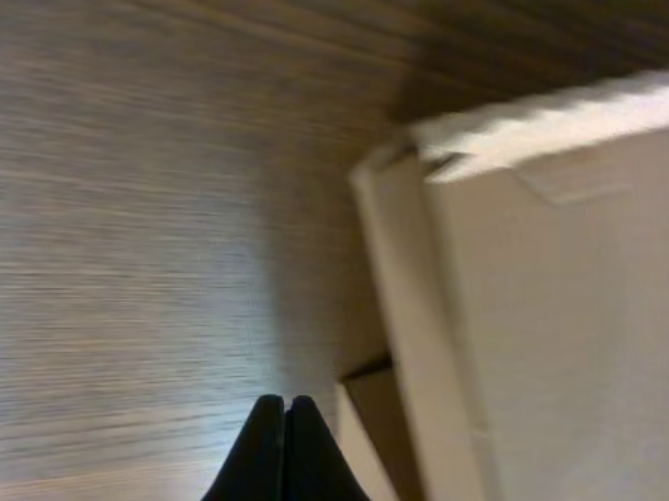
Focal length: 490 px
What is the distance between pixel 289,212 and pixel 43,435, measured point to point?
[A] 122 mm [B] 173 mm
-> [A] 122 mm
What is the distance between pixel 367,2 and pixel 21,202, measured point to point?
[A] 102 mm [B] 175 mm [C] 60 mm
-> [A] 102 mm
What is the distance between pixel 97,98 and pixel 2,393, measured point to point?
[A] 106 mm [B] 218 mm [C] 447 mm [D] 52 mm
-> [A] 106 mm
